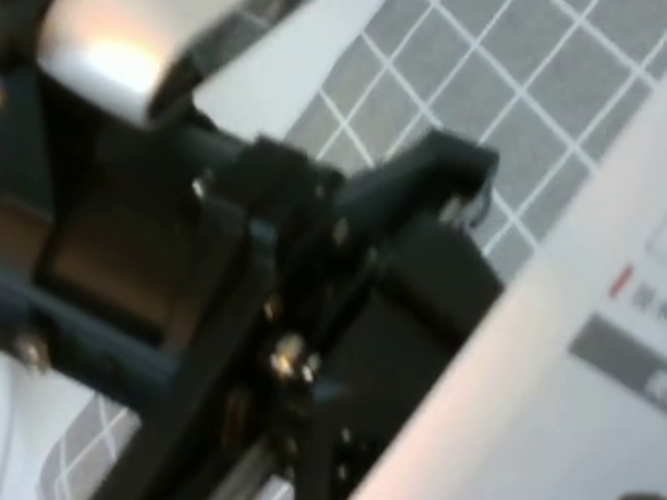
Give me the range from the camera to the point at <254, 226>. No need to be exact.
8 inches, roughly.
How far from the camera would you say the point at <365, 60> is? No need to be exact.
24 inches or so.
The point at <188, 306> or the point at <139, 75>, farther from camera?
I think the point at <188, 306>.
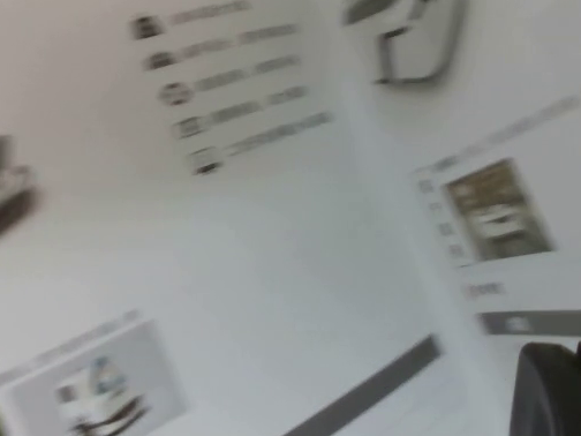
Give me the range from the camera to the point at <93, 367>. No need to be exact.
7 inches, roughly.
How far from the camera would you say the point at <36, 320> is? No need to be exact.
7 inches or so.
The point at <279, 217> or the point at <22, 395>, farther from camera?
I think the point at <279, 217>.
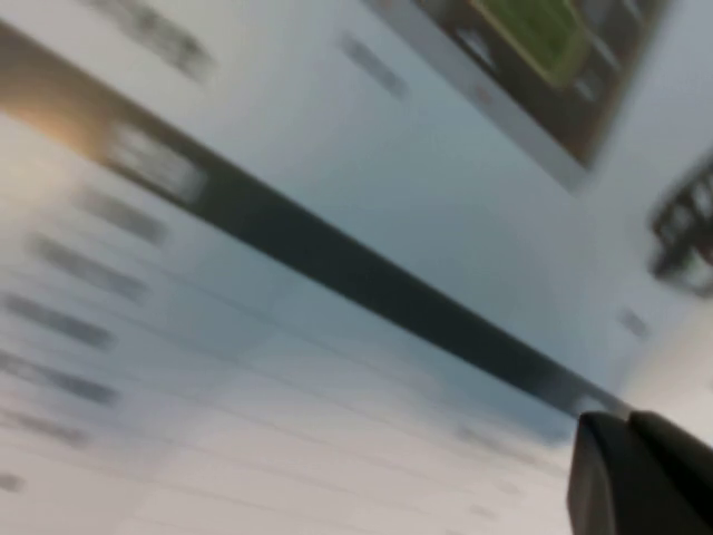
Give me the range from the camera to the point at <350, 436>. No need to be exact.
5 inches, roughly.
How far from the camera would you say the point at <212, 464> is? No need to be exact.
5 inches or so.
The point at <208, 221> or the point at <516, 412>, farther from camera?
I think the point at <516, 412>.
